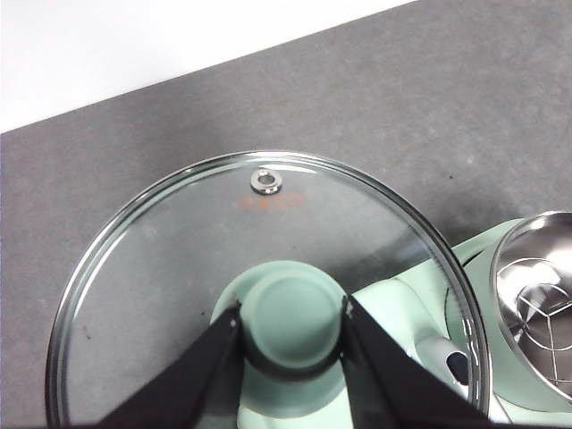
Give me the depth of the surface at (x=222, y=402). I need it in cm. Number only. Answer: 9.5
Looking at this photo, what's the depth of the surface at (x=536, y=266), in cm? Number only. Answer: 37.9
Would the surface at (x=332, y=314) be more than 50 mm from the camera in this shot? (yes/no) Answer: yes
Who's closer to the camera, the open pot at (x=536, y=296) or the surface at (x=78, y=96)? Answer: open pot at (x=536, y=296)
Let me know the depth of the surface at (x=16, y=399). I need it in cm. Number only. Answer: 38.3
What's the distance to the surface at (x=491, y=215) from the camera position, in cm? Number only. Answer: 49.6
